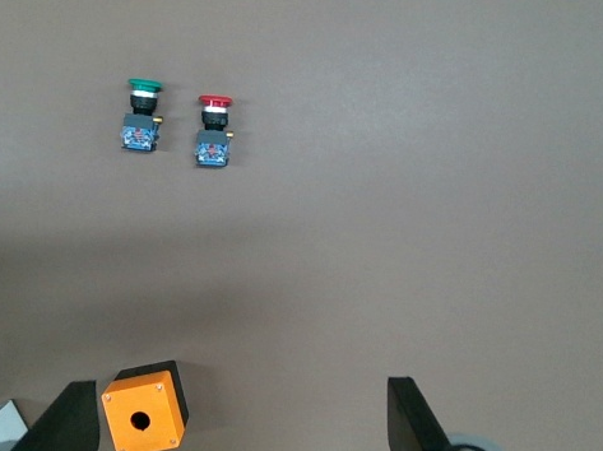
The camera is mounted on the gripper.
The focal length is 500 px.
**what's the real distance the spot at (468, 121) to the spot at (468, 158)
(Unit: metres) No need to be exact.**
0.04

**Where along the depth axis is the spot at (119, 56), counting from the camera in metres? No need to be exact.**
0.55

**Find the distance between the spot at (392, 300) and the spot at (86, 125). (Unit: metres) No need to be exact.**
0.42

**Checking: how far is the spot at (455, 84) from my camera right now in metres? No need to be exact.**
0.57

**What depth would a depth sensor at the camera report for the spot at (245, 207) in metres? No need to be exact.**
0.58

**From the camera, how far is the spot at (468, 121) in metres? No need to be exact.**
0.58

